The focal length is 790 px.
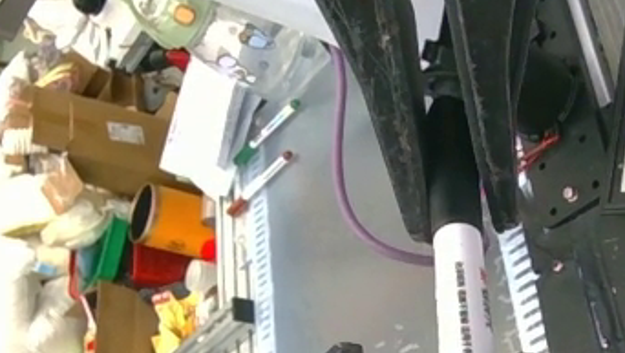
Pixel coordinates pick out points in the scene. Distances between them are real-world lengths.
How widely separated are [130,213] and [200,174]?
2.117 m

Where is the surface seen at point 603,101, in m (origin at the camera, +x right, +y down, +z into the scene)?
(0.212, -0.056, 0.558)

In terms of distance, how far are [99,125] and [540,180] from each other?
2.637m

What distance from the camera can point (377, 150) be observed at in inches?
31.19

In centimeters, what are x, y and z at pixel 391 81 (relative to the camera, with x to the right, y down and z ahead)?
(1.6, -1.9, 15.9)

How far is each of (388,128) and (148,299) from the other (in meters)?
2.884

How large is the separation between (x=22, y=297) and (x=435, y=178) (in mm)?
3182

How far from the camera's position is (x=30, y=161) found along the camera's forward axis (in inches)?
123.58

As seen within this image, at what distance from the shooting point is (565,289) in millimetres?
537

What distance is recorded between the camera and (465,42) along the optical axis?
153 millimetres

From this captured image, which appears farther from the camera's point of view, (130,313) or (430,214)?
(130,313)

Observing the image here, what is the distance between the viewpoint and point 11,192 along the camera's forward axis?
10.479 feet

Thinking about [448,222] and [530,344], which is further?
[530,344]

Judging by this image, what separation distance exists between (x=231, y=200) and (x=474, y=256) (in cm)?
91.4

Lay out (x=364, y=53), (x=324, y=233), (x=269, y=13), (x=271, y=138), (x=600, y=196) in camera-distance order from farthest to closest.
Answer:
(x=271, y=138), (x=324, y=233), (x=600, y=196), (x=269, y=13), (x=364, y=53)

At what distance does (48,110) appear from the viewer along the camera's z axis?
3.005m

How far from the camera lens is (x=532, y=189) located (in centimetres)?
58.5

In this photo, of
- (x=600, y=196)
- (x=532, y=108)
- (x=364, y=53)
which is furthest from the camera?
(x=532, y=108)

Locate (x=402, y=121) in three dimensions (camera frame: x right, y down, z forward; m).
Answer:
(0.019, -0.011, 0.162)

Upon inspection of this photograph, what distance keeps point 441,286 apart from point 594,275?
41.5cm

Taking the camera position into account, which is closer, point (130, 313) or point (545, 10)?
point (545, 10)

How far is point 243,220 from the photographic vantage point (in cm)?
100.1

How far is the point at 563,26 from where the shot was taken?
1.981 ft
